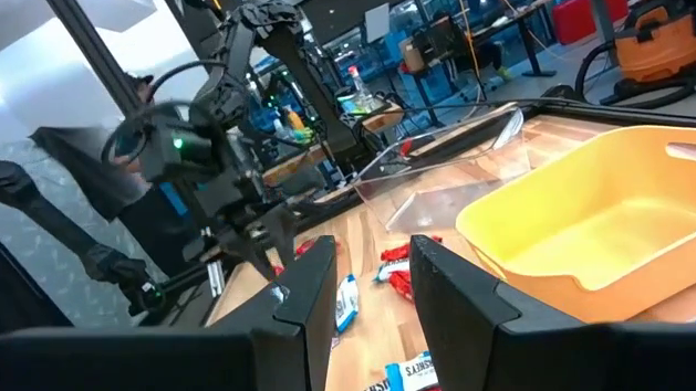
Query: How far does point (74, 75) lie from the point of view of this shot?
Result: 112.4 in
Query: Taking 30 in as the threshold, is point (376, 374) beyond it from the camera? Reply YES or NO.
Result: NO
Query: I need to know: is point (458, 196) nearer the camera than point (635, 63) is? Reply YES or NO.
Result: YES
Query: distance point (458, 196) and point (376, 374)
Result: 9.6 in
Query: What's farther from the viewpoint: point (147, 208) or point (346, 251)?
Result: point (147, 208)
